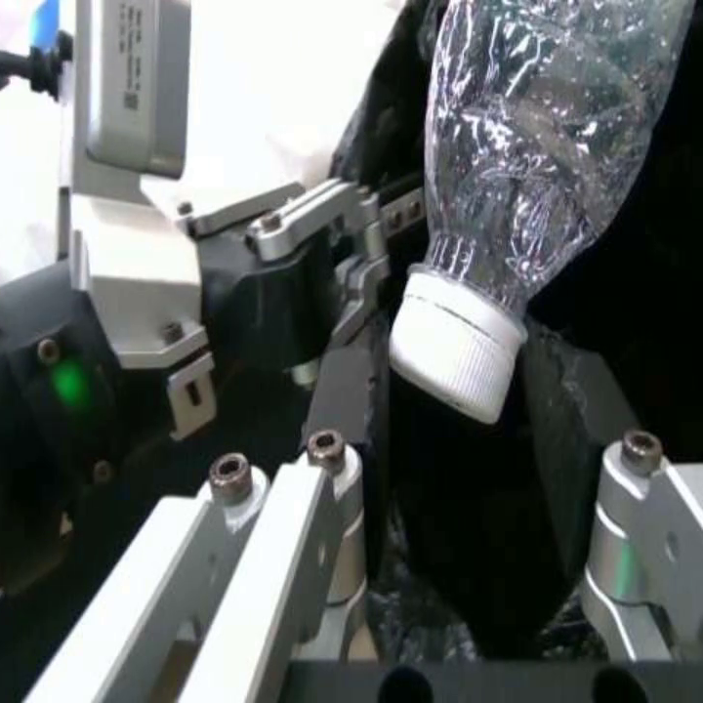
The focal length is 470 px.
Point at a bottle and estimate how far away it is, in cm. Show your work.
Position in the image: (546, 99)
Edge pixels: (426, 165), (613, 218)
Size in pixels = sqrt((613 - 426)**2 + (218 - 165)**2) = 194 px
True size ~ 5.1 cm
Distance from the camera = focal length * true size / size in pixels = 470 * 5.1 / 194 = 12.4 cm
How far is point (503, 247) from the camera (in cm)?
11.9
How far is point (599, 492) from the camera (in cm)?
8.7
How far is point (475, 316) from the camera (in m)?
0.117
